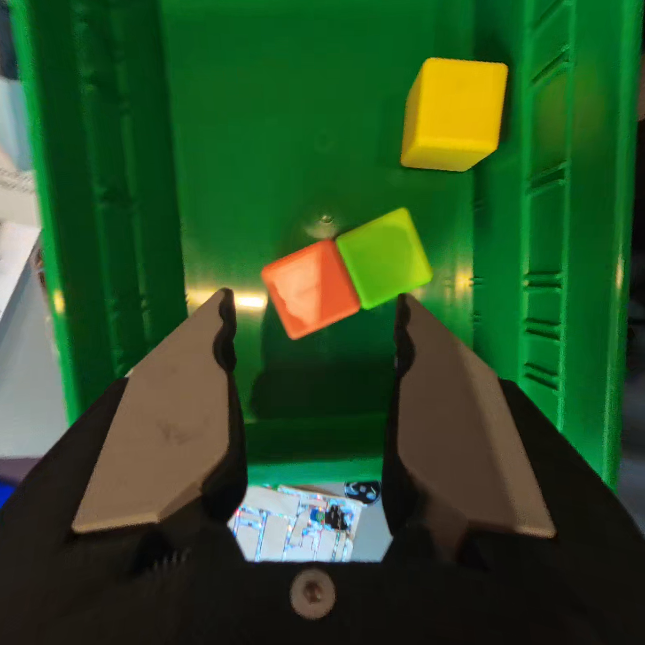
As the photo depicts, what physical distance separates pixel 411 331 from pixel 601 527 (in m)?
0.059

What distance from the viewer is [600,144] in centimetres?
14.9

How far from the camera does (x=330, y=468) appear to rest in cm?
20.5

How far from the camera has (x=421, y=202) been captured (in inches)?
9.39

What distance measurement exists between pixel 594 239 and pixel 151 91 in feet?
0.739

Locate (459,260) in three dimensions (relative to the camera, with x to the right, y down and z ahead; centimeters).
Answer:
(8.7, -3.9, 24.3)

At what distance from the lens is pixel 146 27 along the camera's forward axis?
0.201 metres

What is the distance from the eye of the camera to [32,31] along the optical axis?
131 mm

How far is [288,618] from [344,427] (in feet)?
0.672

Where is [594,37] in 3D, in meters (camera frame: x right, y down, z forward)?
(0.105, -0.110, 0.150)

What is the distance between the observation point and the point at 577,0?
0.520ft

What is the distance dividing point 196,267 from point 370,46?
6.59 inches

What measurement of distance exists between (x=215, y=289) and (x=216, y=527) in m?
0.196

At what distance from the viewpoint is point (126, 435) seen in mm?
75

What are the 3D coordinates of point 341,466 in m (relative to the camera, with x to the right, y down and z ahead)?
(0.010, 0.079, 0.205)

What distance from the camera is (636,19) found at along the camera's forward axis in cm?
13.6

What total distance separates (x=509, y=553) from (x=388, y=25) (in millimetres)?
268

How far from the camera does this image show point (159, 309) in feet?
0.673
